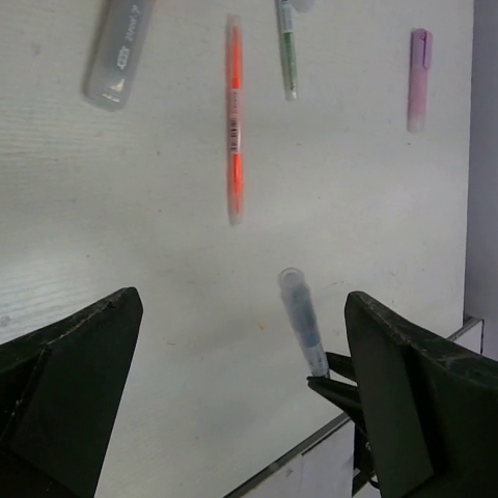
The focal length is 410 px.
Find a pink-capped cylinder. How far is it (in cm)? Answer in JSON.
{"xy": [421, 36], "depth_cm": 47.2}
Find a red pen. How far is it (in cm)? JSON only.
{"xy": [234, 21], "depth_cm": 30.5}
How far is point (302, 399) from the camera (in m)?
0.413
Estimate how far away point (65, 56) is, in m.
0.230
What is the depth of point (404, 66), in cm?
47.1
